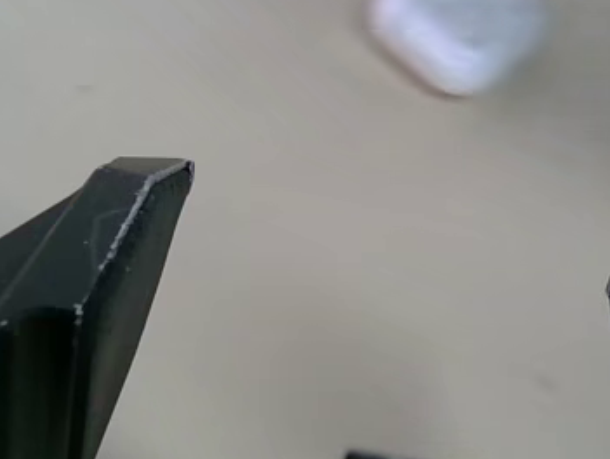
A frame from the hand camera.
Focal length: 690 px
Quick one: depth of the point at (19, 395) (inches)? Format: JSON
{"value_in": 2.5}
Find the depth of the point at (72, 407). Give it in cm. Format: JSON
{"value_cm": 6.7}
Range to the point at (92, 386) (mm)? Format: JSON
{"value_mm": 68}
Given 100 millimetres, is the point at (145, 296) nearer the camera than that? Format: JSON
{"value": true}
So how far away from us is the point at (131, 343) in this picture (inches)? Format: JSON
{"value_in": 3.2}
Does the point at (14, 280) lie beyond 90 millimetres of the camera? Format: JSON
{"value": false}
